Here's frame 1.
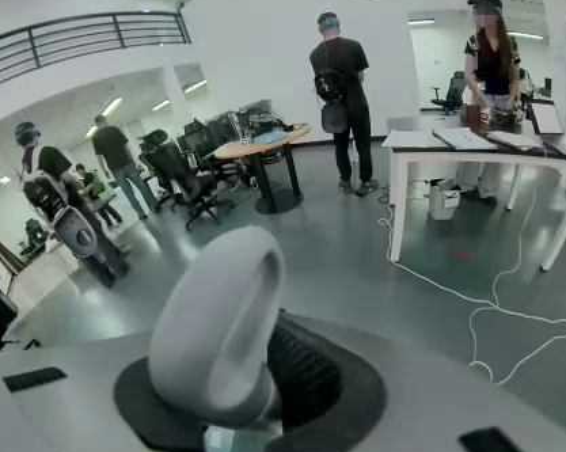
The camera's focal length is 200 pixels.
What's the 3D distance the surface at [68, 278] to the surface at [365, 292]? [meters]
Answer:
roughly 3.89 m
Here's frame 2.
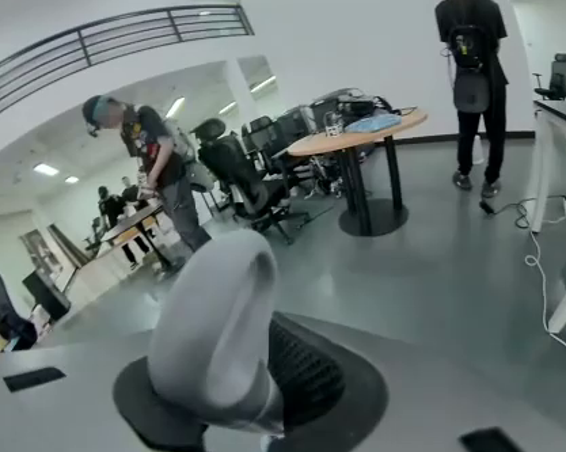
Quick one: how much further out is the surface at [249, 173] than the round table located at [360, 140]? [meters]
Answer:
roughly 0.51 m
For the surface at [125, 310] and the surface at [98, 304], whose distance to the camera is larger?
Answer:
the surface at [98, 304]
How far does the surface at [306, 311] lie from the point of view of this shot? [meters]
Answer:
roughly 1.20 m
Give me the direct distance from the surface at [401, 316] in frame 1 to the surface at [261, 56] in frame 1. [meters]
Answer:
roughly 4.51 m
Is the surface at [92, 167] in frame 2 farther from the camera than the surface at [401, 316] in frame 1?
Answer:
yes
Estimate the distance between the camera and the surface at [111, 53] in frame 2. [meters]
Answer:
roughly 1.86 m
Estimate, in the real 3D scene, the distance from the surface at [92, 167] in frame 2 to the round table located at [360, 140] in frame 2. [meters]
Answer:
roughly 6.90 m
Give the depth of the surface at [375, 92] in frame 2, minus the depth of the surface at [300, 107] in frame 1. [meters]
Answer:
-0.78 m
